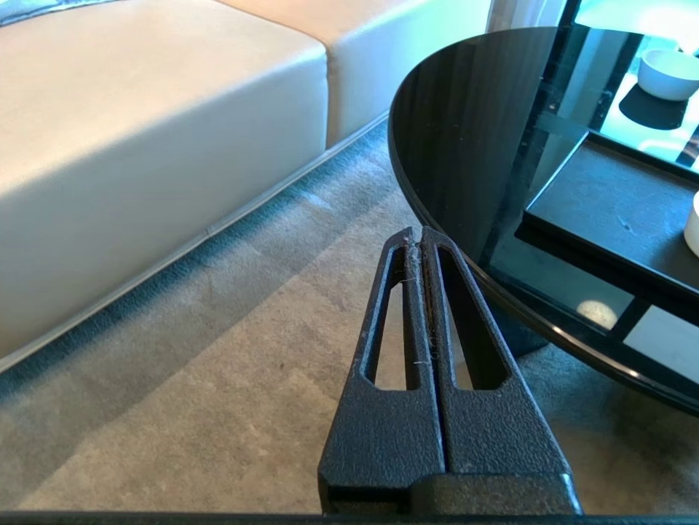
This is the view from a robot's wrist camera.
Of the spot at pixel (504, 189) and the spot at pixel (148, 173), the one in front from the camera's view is the spot at pixel (504, 189).
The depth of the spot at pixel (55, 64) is 82.7cm.
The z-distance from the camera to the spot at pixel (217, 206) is 97.1cm.
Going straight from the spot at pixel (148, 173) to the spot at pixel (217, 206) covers 19.7cm.
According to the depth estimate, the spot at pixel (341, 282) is 111.3cm from the camera.
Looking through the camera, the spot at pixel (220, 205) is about 97.7cm away.
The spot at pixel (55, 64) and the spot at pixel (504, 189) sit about 76.4cm from each other.
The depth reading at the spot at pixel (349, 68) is 110.5cm.
